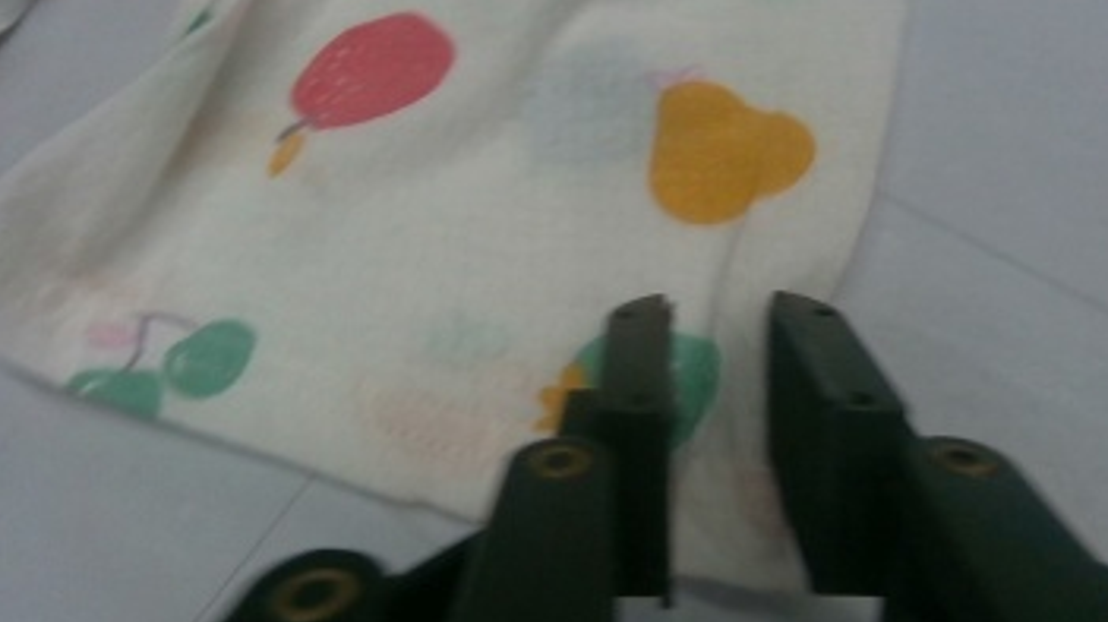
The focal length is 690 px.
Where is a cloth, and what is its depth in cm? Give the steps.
Location: (459, 137)
Edge pixels: (90, 116), (843, 262)
Size in the image = sqrt((843 - 90)^2 + (262 - 116)^2) = 767 px
Physical size ≈ 13.7 cm
Depth = focal length * physical size / size in the image = 690 * 13.7 / 767 = 12.3 cm
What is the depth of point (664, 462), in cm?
7.2
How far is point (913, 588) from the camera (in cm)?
6.4
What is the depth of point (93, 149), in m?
0.12
